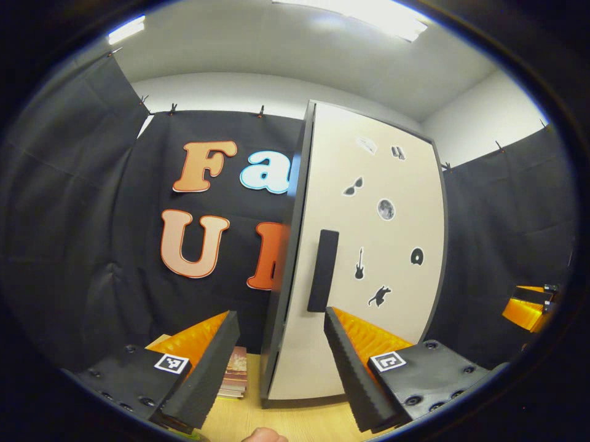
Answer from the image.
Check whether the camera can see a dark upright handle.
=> yep
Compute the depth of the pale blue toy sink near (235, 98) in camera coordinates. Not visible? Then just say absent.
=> absent
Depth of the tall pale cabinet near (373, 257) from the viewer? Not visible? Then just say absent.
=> about 354 mm
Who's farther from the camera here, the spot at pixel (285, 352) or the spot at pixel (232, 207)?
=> the spot at pixel (232, 207)
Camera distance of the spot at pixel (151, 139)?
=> about 741 mm
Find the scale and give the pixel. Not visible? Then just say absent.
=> absent
